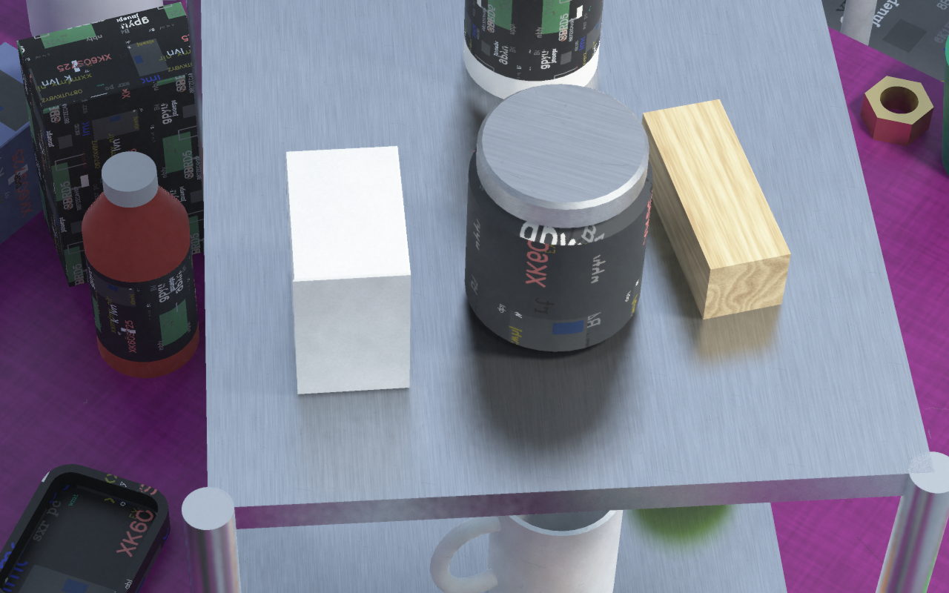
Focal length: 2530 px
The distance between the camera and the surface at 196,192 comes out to 1.50 metres.
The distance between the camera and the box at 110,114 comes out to 1.42 metres.
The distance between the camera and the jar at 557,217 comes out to 1.01 metres.
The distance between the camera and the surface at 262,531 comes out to 1.39 metres.
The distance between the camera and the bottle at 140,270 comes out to 1.41 metres.
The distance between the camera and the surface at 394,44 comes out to 1.19 metres.
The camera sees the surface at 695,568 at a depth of 1.38 metres.
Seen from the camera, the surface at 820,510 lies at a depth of 1.43 metres.
